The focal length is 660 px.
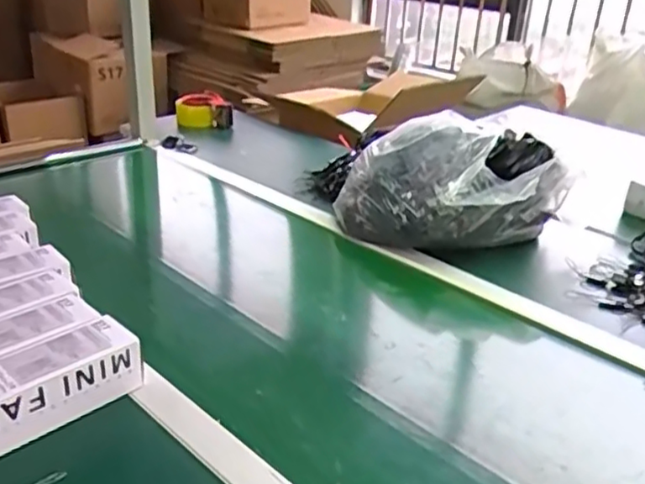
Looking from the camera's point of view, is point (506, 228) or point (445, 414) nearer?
point (445, 414)

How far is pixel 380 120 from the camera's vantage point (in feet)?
5.24

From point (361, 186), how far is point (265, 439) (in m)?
0.47

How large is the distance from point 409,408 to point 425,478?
90 millimetres

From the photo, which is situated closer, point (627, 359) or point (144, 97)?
point (627, 359)

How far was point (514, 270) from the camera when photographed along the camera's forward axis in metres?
1.08

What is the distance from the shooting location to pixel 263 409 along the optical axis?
687 mm

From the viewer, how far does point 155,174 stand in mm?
1419

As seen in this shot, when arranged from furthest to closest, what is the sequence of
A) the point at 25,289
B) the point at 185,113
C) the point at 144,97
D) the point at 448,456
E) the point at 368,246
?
1. the point at 185,113
2. the point at 144,97
3. the point at 368,246
4. the point at 25,289
5. the point at 448,456

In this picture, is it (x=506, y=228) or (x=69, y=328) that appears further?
(x=506, y=228)

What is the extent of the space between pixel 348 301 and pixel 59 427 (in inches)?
22.94

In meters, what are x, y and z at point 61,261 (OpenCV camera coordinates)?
(-0.314, 0.024, 0.790)

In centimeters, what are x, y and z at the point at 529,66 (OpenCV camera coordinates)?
(85.9, -72.7, 272.8)

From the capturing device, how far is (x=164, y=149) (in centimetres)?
137.7

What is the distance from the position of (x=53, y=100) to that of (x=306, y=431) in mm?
2468

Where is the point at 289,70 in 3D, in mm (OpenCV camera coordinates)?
(-138, -713, 2730)

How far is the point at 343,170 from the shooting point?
117.5cm

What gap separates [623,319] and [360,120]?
46.15 inches

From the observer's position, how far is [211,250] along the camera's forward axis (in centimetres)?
193.7

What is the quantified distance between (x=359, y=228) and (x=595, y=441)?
1.588 ft

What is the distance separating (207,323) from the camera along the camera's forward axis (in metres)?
0.84

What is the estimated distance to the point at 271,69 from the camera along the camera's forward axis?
269.1 centimetres

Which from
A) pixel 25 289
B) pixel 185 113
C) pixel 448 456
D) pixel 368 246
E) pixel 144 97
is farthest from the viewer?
pixel 185 113
